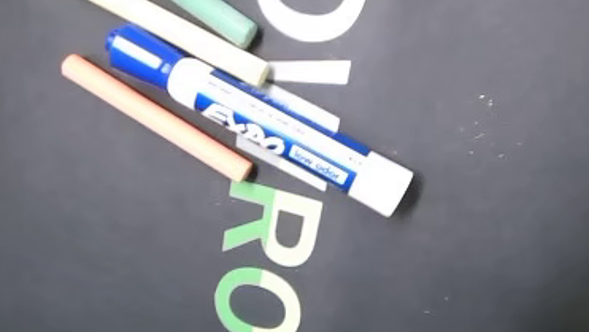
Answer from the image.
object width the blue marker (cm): 1.7
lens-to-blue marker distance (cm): 19.0
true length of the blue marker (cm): 11.6
